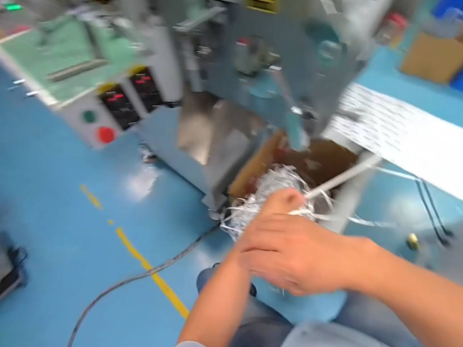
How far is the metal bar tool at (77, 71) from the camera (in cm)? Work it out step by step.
Edge pixels: (48, 79), (106, 59)
Actual size across the line of sight ≈ 13.1 cm
Size in the image = √((106 - 48)² + (79 - 59)²) = 61 px
Focal length ≈ 200 px
Distance = focal length · actual size / size in the image = 200 · 13.1 / 61 = 43.0 cm
